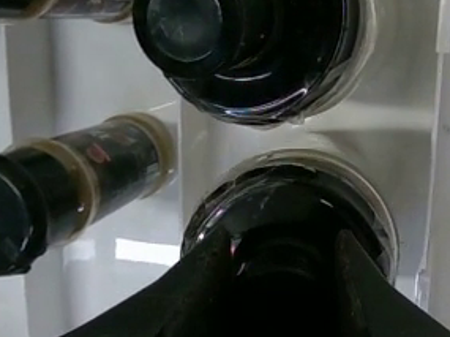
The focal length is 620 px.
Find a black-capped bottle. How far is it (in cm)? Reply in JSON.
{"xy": [16, 203], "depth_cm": 19.0}
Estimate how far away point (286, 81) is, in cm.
15.8
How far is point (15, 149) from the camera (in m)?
0.21
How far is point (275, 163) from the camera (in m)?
0.18
